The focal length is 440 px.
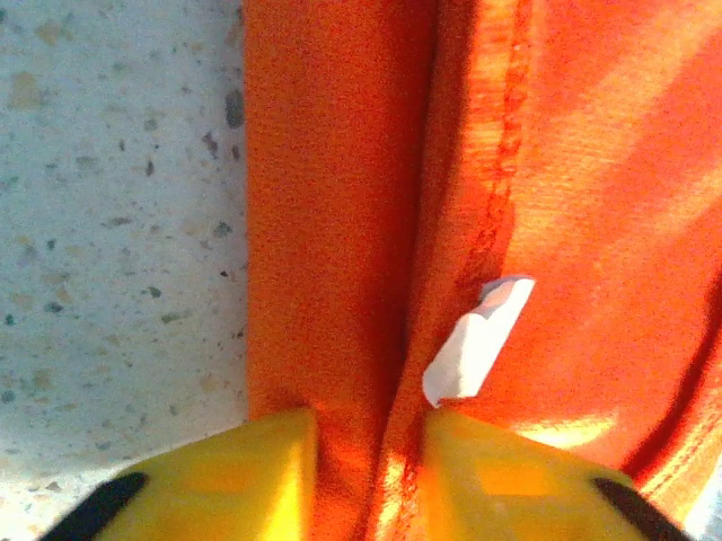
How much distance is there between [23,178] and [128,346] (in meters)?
0.032

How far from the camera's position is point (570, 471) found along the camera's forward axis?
0.210 feet

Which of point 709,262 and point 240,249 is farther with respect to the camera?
point 709,262

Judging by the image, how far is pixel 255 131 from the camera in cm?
6.8

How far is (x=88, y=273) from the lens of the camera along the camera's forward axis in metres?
0.069

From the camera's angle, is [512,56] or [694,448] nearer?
[512,56]

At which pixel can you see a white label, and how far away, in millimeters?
[475, 355], 85 millimeters

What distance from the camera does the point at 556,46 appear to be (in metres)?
0.073

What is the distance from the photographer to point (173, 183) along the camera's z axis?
69 mm

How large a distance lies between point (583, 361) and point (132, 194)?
0.355ft

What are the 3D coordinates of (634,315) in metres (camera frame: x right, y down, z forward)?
(0.073, 0.012, 0.116)

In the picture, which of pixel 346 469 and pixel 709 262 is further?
pixel 709 262

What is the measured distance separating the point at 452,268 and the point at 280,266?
0.031 meters

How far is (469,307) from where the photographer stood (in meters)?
0.085

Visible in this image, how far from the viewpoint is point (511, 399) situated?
0.345 feet

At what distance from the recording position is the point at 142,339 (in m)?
0.078

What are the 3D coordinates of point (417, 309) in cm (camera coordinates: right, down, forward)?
(1.1, 0.8, 8.4)

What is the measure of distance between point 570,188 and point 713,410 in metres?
0.111
